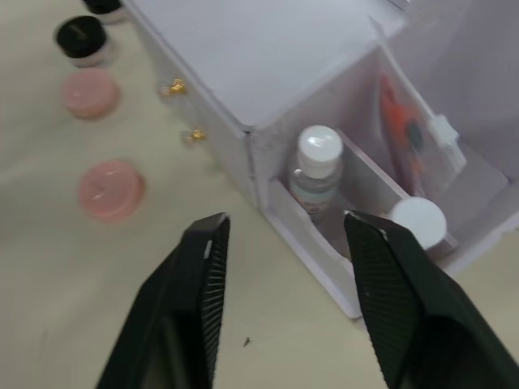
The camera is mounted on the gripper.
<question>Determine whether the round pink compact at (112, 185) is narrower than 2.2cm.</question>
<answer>no</answer>
